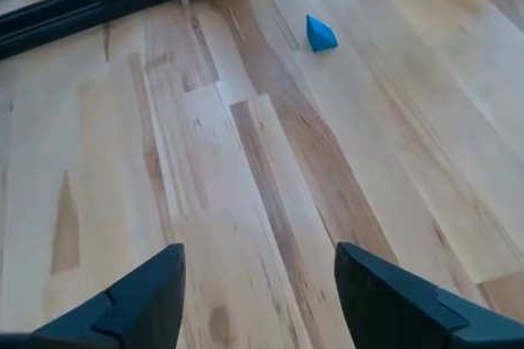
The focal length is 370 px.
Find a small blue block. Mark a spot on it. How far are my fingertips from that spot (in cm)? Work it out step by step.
Where the fingertips would meet: pixel (265, 258), depth ≈ 10.9 cm
Small blue block: pixel (321, 37), depth ≈ 40.6 cm
Forward = object depth - fingertip depth = 40.6 - 10.9 = 29.7 cm
Right of the fingertips ≈ 9.1 cm
Down from the fingertips ≈ -19.4 cm
Straight-line distance = √(forward² + right² + down²) = √(29.7² + 9.1² + (-19.4)²) = 36.6 cm
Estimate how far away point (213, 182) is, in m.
0.36
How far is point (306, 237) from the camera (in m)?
0.32
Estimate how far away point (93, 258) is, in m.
0.35
